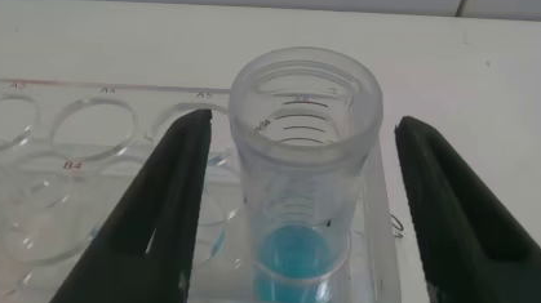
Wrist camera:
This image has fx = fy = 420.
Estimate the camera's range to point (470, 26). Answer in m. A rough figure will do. About 0.32 meters.
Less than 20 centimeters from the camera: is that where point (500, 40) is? No.
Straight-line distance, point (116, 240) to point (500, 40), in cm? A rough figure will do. About 32 centimeters.
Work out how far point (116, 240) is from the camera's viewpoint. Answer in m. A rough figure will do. About 0.09 meters.
